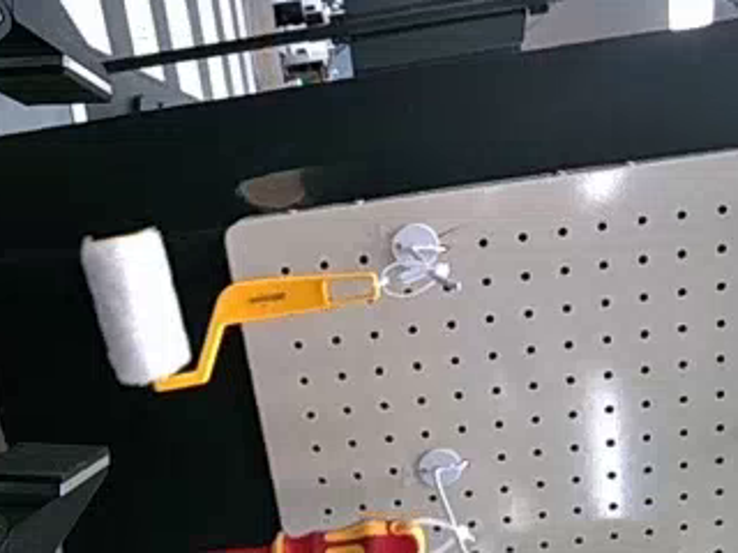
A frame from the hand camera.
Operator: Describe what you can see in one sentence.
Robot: A paint roller with a yellow handle and a fluffy white sleeve hangs by a white loop from a hook on a light perforated board, with a red and yellow handled tool partly visible below it.
Operator: Compute the norm of the vector from the surface at column 317, row 254 to the roller seen at column 137, row 305. (Unit: metres) Reply in plain English.
Robot: Best guess: 0.137 metres.
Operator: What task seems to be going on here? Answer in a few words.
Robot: Handling hanging tools
Operator: Guess how far the surface at column 211, row 489 is from the lens. (Unit: metres) Reply in plain English.
Robot: It's about 0.459 metres away.
Operator: Let me know whether the surface at column 317, row 254 is farther from the camera than 0.9 metres.
Robot: nope
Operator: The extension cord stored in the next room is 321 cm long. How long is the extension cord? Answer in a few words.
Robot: 321 cm
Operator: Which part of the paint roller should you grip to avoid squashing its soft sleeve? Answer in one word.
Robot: Handle
Operator: farther from camera: the surface at column 356, row 443 or the roller seen at column 137, row 305? Reply in plain English.
Robot: My answer is the surface at column 356, row 443.
